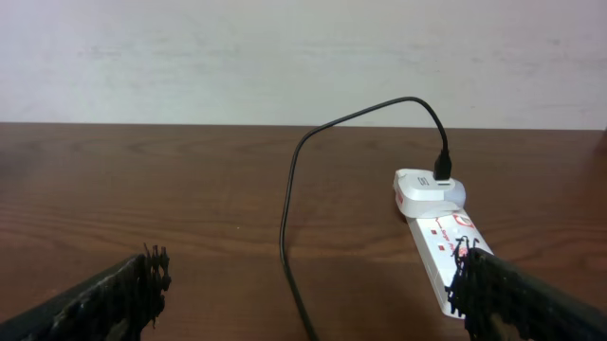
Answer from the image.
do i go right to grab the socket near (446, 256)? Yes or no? yes
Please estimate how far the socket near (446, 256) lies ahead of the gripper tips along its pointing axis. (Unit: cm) The socket near (446, 256) is 15.8 cm ahead.
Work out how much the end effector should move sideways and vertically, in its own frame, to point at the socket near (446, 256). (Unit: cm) Shift 13.6 cm to the right and 12.3 cm down.
